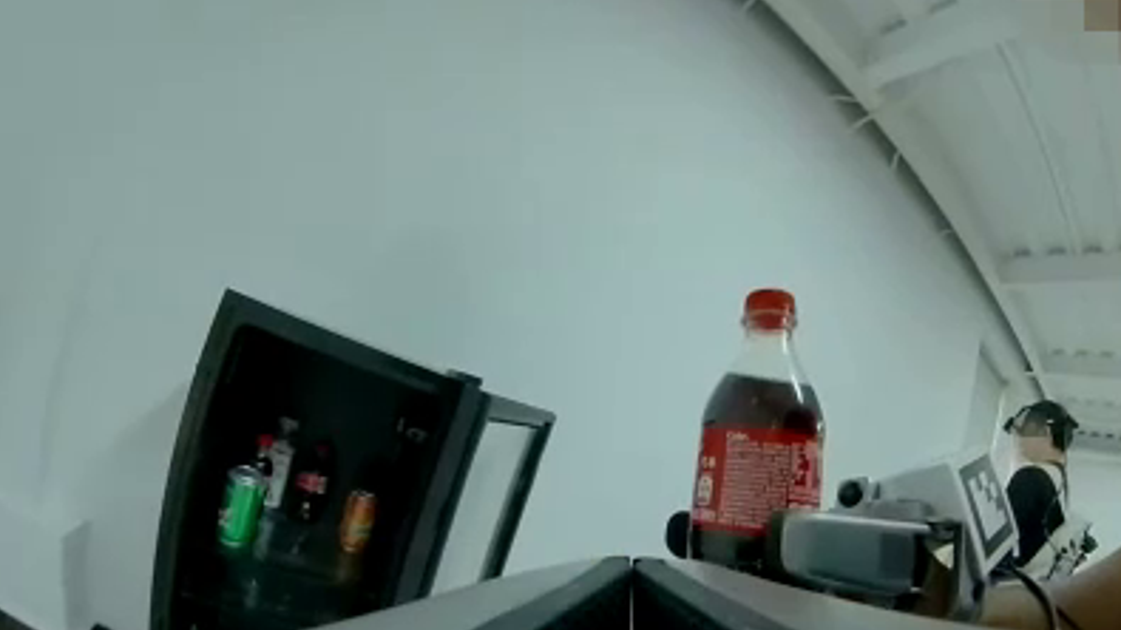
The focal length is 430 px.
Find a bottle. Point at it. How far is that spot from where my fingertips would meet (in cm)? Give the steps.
Where the fingertips would meet: at (648, 555), depth ≈ 11.0 cm
Bottle: at (759, 444), depth ≈ 17.7 cm
Ahead = object depth - fingertip depth = 17.7 - 11.0 = 6.7 cm
Right of the fingertips ≈ 5.2 cm
Down from the fingertips ≈ -1.7 cm
Total distance = √(ahead² + right² + down²) = √(6.7² + 5.2² + (-1.7)²) = 8.6 cm
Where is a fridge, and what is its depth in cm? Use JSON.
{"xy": [288, 515], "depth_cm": 67.6}
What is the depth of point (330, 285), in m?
0.82
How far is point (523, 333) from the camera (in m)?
1.04
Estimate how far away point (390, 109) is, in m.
0.84
